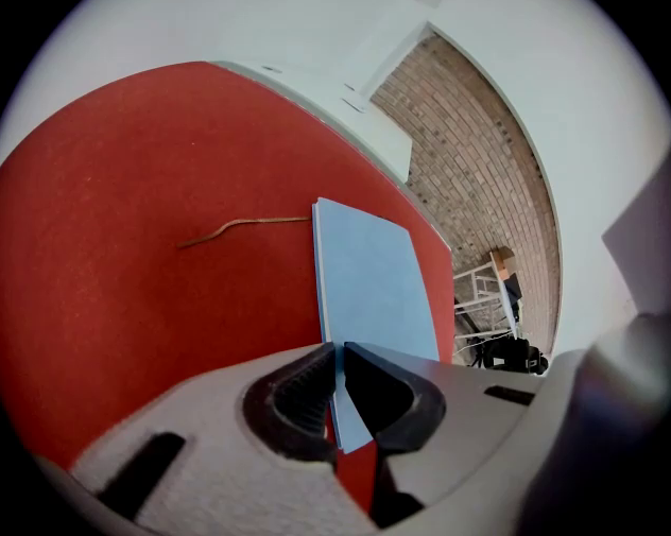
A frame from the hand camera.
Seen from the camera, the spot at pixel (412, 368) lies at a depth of 6.7 cm.
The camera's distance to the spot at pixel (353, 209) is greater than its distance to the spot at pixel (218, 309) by 9.2 cm.
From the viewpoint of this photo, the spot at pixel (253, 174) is 12.9 cm away.
